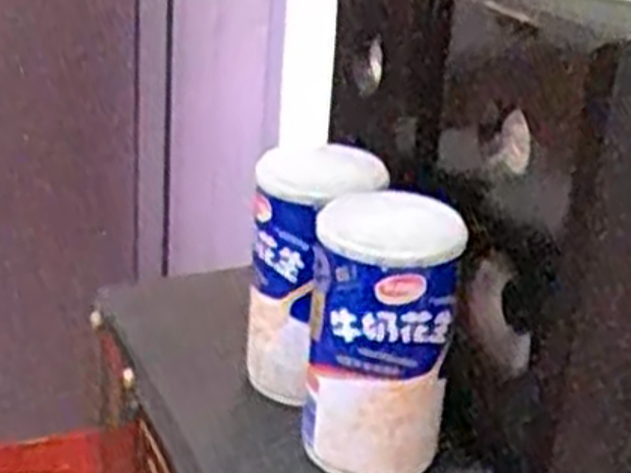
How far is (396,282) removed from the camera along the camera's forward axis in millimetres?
491

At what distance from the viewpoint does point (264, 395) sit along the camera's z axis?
1.972ft

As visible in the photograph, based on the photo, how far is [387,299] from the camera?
494mm

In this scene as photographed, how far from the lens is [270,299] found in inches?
22.59

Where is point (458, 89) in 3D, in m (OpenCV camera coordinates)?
(0.068, -0.071, 0.554)

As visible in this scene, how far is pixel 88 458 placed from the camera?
84.8 cm

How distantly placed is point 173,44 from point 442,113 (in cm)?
137.4

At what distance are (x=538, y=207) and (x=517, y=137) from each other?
35mm

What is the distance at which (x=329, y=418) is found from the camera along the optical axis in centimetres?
52.5

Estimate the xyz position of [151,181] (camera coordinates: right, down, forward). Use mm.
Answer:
(-292, -98, 2002)

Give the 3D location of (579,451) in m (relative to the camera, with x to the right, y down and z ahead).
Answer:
(0.117, 0.096, 0.518)

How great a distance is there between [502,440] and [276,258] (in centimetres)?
13.8

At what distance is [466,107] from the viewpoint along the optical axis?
1.802 feet

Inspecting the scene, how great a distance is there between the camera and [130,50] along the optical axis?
1.887 m

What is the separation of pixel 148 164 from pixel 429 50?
1.456m

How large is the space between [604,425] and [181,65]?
1.481 meters

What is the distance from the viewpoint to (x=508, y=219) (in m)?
0.546

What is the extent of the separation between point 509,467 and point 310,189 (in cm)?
15.9
